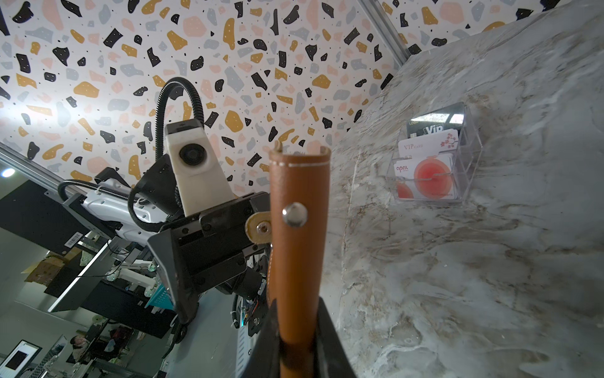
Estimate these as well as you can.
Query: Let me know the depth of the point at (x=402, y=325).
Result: 0.245 m
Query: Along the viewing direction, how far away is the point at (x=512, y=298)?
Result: 0.194 m
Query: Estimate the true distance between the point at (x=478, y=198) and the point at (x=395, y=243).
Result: 0.118 m
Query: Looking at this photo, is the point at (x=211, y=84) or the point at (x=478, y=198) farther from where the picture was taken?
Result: the point at (x=211, y=84)
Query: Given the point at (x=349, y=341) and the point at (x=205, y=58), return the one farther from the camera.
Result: the point at (x=205, y=58)
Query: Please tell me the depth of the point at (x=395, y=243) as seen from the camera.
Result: 0.321 m
